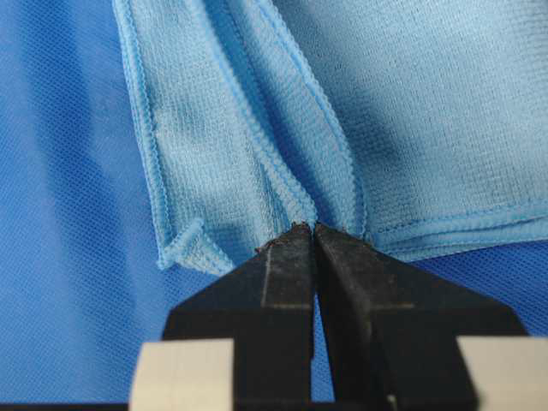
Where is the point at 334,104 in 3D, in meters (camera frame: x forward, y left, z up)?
(0.179, -0.020, 0.035)

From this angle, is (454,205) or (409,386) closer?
(409,386)

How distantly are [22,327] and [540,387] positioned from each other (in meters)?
0.17

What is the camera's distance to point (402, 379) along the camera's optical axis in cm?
8.0

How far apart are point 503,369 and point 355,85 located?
0.387ft

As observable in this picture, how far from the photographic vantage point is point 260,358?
77 mm

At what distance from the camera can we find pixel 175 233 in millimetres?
186

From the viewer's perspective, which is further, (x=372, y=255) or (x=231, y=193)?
(x=231, y=193)

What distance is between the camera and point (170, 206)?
7.29 inches

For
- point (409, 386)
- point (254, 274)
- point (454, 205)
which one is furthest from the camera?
point (454, 205)

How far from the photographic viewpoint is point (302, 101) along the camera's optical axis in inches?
6.61

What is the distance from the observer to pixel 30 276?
0.649 ft

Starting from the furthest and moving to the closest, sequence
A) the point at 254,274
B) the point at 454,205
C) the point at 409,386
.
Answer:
the point at 454,205 > the point at 254,274 > the point at 409,386

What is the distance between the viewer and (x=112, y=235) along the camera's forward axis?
7.70 inches

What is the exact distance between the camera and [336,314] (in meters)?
0.12

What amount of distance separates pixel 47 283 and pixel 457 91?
0.499ft

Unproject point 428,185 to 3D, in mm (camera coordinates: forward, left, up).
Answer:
(172, -49, 9)

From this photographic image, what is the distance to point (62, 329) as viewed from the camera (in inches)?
7.73

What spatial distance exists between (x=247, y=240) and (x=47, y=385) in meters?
0.09

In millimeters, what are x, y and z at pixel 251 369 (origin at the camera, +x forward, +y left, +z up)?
(77, 3, -22)

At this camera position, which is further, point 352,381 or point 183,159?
point 183,159

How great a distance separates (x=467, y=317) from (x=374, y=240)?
89 millimetres

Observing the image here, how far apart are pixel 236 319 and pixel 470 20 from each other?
0.422ft
